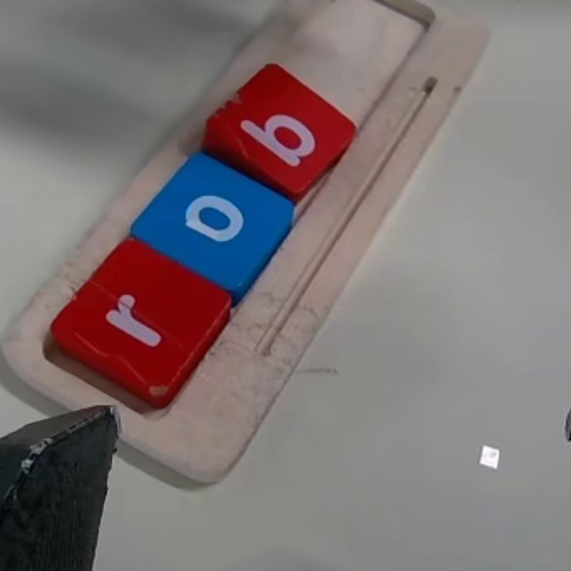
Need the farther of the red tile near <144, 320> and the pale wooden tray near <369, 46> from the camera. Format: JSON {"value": "pale wooden tray"}
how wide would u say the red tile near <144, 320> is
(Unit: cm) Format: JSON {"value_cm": 3.1}
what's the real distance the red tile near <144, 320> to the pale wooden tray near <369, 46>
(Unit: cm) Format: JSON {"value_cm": 11.6}
